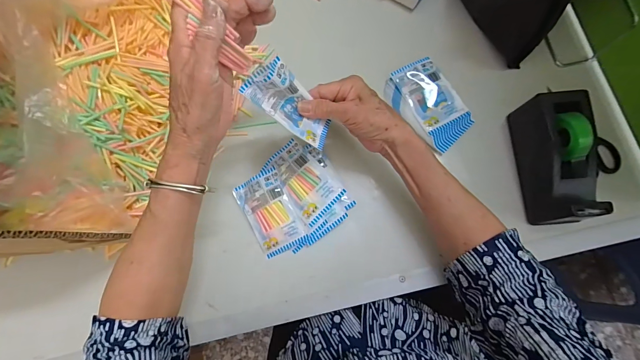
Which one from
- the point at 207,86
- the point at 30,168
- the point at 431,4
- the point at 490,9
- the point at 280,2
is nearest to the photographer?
the point at 207,86

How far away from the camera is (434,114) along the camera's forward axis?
1.404 ft

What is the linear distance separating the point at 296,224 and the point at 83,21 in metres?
0.40

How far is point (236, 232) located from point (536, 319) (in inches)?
13.14

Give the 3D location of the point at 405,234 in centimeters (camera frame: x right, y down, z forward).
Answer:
(11.0, 7.0, 40.0)

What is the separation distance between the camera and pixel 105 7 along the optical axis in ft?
1.42

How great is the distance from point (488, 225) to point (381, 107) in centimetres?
16.4

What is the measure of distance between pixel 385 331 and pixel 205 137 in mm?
312

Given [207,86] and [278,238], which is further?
[278,238]

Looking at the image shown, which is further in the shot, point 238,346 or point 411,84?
point 238,346

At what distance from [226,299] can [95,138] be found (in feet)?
0.84

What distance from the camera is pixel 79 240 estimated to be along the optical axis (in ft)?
0.98

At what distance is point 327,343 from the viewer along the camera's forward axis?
1.320ft

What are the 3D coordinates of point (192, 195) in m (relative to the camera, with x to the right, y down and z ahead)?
(-0.120, 0.015, 0.295)

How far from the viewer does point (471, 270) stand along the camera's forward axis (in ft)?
1.06

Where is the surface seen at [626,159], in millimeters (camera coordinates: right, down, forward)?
(400, -26, 406)

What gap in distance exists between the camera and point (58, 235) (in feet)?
0.90

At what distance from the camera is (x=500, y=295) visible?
303mm

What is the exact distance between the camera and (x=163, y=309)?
0.30 m

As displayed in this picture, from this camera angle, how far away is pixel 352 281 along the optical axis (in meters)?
0.40

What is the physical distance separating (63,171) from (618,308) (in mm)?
1183

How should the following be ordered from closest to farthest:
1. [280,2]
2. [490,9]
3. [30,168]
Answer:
[30,168], [490,9], [280,2]
